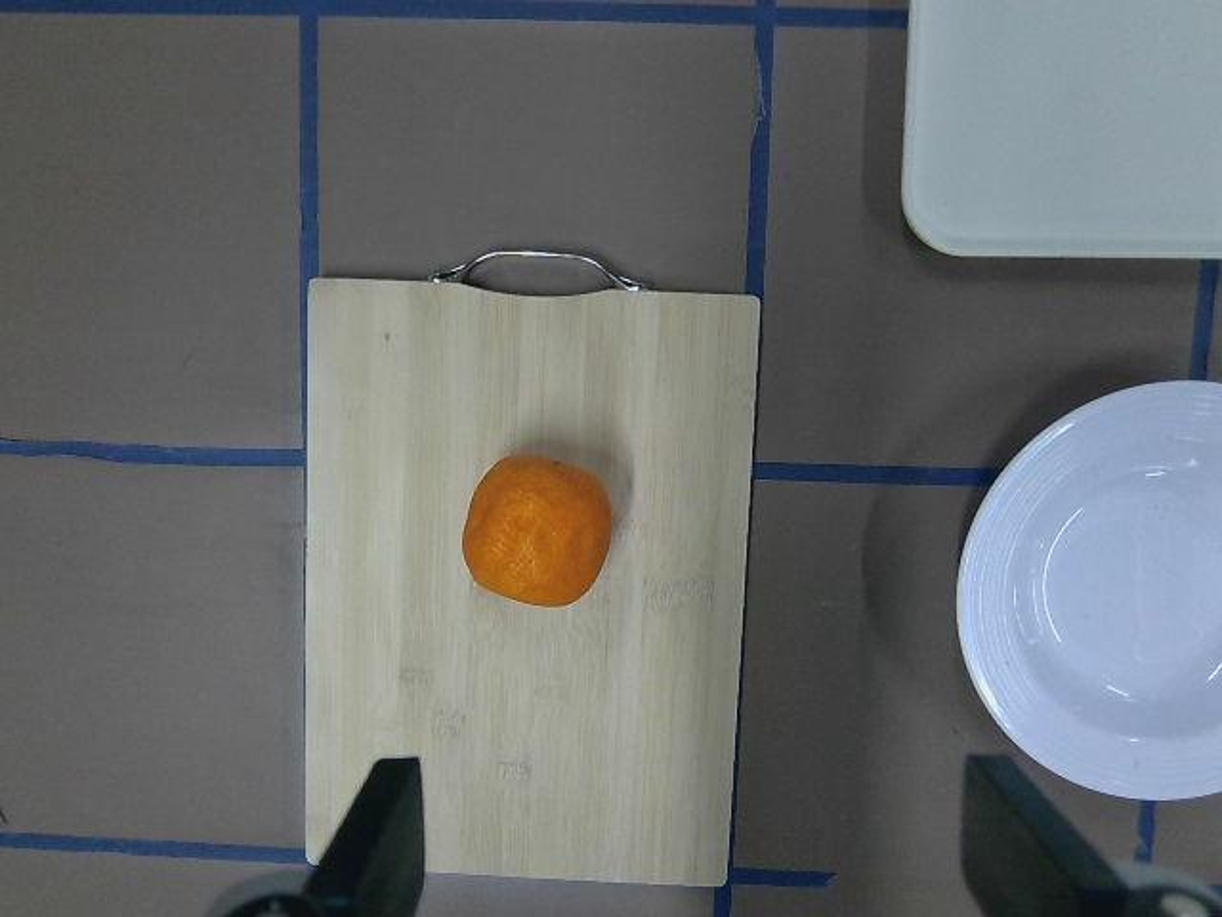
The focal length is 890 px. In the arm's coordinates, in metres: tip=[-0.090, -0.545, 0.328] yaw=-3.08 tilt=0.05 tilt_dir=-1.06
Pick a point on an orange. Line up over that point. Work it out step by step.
Orange: at (539, 530)
Going straight down, the gripper lands at: (656, 524)
Error right in the image ≈ -0.056 m
Error up in the image ≈ 0.008 m
Image right, in the arm's axes = (cos(yaw), sin(yaw)) = (cos(-3.08), sin(-3.08)) = (-0.998, -0.062)
Image up, in the arm's axes = (-sin(yaw), cos(yaw)) = (0.062, -0.998)
Move = error right · image right + error up · image up = -0.056 · (-0.998, -0.062) + 0.008 · (0.062, -0.998) = (0.056, -0.005) m
New position = tip + move = (-0.090, -0.545) + (0.056, -0.005) = (-0.034, -0.550) m
Distance to move = √(0.056² + (-0.005)²) = 0.056 m
Lined up already (within 0.02 m)? 0.056 ≥ 0.02, so no
